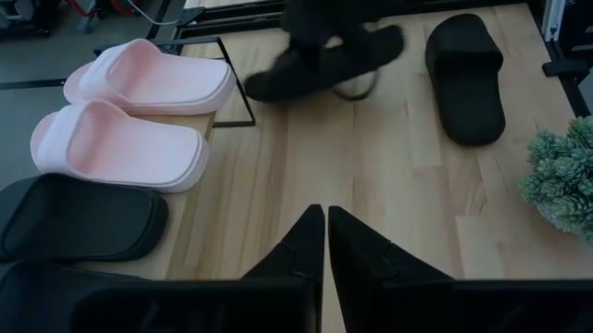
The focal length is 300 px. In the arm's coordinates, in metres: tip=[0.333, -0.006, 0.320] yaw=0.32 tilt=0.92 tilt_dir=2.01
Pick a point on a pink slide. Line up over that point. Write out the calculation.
Pink slide: pixel (95, 144)
Where the gripper would land: (348, 317)
Gap right in the picture ≈ -0.268 m
Gap up in the picture ≈ 0.164 m
Picture right, in the arm's axes = (cos(yaw), sin(yaw)) = (cos(0.32), sin(0.32)) = (0.949, 0.315)
Picture up, in the arm's axes = (-sin(yaw), cos(yaw)) = (-0.315, 0.949)
Move = gap right × picture right + gap up × picture up = -0.268 × (0.949, 0.315) + 0.164 × (-0.315, 0.949) = (-0.306, 0.071) m
Goal = tip + move = (0.333, -0.006) + (-0.306, 0.071) = (0.027, 0.065) m
Distance to move = √((-0.306)² + 0.071²) = 0.314 m
Lined up already (within 0.02 m)? 0.314 ≥ 0.02, so no
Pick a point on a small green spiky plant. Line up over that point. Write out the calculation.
Small green spiky plant: pixel (557, 189)
Where the gripper would land: (348, 317)
Gap right in the picture ≈ 0.236 m
Gap up in the picture ≈ 0.110 m
Picture right, in the arm's axes = (cos(yaw), sin(yaw)) = (cos(0.32), sin(0.32)) = (0.949, 0.315)
Picture up, in the arm's axes = (-sin(yaw), cos(yaw)) = (-0.315, 0.949)
Move = gap right × picture right + gap up × picture up = 0.236 × (0.949, 0.315) + 0.110 × (-0.315, 0.949) = (0.189, 0.179) m
Goal = tip + move = (0.333, -0.006) + (0.189, 0.179) = (0.522, 0.173) m
Distance to move = √(0.189² + 0.179²) = 0.260 m
Lined up already (within 0.02 m)? 0.260 ≥ 0.02, so no
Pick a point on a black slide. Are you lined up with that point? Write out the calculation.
Black slide: pixel (72, 220)
Where the gripper would land: (348, 317)
Gap right in the picture ≈ -0.268 m
Gap up in the picture ≈ 0.075 m
Picture right, in the arm's axes = (cos(yaw), sin(yaw)) = (cos(0.32), sin(0.32)) = (0.949, 0.315)
Picture up, in the arm's axes = (-sin(yaw), cos(yaw)) = (-0.315, 0.949)
Move = gap right × picture right + gap up × picture up = -0.268 × (0.949, 0.315) + 0.075 × (-0.315, 0.949) = (-0.278, -0.013) m
Goal = tip + move = (0.333, -0.006) + (-0.278, -0.013) = (0.055, -0.019) m
Distance to move = √((-0.278)² + (-0.013)²) = 0.278 m
Lined up (within 0.02 m)? 0.278 ≥ 0.02, so no
